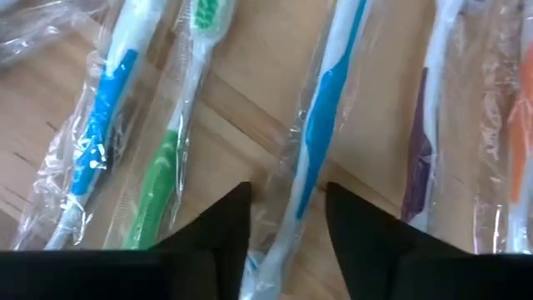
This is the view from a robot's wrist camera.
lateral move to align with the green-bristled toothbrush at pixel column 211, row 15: Left by 31 mm.
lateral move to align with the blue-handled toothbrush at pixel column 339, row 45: Right by 17 mm.
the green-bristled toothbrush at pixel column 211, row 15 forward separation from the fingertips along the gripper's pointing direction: 16 mm.
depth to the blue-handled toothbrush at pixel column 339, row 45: 101 mm.
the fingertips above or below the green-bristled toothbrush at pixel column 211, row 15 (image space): Below.
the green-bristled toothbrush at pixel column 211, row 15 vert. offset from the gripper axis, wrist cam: Up by 69 mm.
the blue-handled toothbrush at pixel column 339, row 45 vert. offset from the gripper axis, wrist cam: Up by 59 mm.
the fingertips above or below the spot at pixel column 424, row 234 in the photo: Above.
